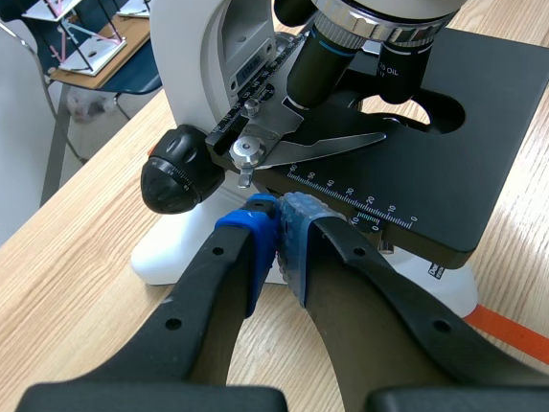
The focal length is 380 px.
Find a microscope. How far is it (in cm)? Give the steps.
Position in the image: (266, 103)
Edges: (176, 123), (517, 149)
Apparent size = sqrt((517 - 176)**2 + (149 - 123)**2) = 342 px
Actual size ~ 19.8 cm
Depth = focal length * actual size / apparent size = 380 * 19.8 / 342 = 22.0 cm
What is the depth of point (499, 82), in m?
0.188
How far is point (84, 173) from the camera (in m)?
0.462
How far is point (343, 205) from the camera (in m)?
0.169
